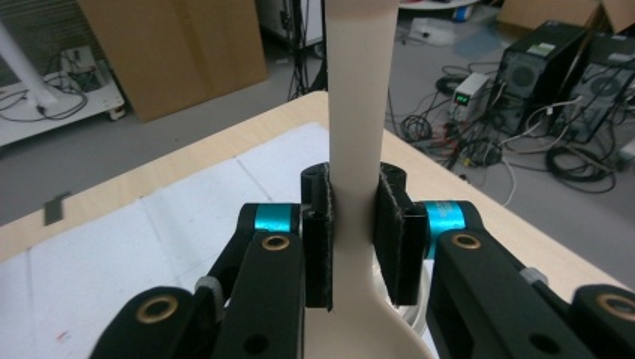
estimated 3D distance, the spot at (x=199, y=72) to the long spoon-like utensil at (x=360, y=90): 1.79 meters
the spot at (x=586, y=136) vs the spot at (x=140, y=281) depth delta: 1.02 meters
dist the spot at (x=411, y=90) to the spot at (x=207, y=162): 1.54 meters
